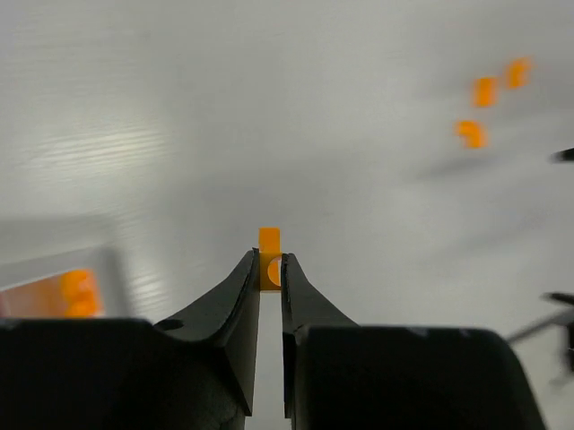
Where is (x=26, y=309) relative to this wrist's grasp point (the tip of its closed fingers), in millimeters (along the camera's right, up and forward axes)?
(-168, -44, 84)

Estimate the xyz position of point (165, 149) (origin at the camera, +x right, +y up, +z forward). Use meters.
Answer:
(-0.108, 0.061, 0.313)

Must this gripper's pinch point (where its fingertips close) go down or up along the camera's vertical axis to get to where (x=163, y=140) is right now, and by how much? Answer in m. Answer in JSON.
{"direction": "up", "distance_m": 0.086}

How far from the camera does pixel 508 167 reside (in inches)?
17.47

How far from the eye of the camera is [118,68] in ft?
0.96

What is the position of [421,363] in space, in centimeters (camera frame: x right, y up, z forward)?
(1.2, -1.3, 3.1)

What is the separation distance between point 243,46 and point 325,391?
34.3cm

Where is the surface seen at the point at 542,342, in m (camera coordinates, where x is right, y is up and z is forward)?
(0.370, -0.181, 0.501)

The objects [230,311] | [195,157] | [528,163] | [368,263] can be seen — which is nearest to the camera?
[230,311]

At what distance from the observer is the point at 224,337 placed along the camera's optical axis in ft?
0.22

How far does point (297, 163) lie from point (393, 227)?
0.448 feet

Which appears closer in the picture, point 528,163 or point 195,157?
point 195,157

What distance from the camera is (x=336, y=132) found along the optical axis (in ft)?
1.19

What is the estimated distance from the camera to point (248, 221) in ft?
1.13

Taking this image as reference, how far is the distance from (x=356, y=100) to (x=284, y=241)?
0.17 m

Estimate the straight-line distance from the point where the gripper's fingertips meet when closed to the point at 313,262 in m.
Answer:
0.23

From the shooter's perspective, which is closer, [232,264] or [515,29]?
[232,264]

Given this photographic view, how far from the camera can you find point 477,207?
436mm

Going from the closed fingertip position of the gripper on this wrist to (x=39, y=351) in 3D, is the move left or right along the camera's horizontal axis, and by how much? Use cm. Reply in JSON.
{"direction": "left", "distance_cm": 1.7}

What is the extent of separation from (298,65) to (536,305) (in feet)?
1.53

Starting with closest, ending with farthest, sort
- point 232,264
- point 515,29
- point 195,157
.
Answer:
point 195,157
point 232,264
point 515,29

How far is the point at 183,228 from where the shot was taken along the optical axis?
12.85 inches

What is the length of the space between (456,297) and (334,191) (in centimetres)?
22.2

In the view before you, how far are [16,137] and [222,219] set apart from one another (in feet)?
0.59

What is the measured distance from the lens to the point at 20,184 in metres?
0.28

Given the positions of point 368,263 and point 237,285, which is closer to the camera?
point 237,285

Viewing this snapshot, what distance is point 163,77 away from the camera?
30.5 cm
